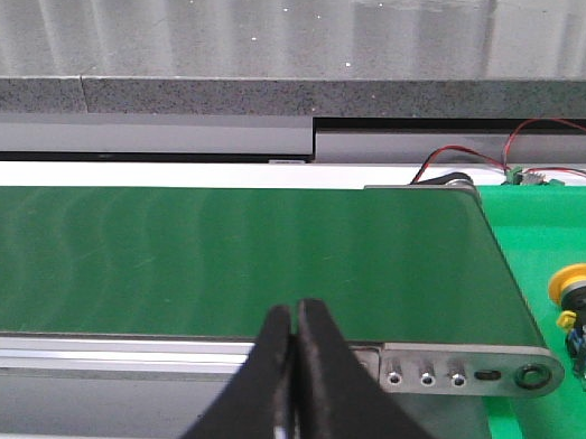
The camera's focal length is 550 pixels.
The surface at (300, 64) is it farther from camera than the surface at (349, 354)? yes
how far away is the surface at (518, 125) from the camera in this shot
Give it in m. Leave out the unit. 0.550
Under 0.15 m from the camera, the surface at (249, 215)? no
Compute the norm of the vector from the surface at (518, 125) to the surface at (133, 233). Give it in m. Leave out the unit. 0.397
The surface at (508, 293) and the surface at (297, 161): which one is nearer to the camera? surface at (508, 293)
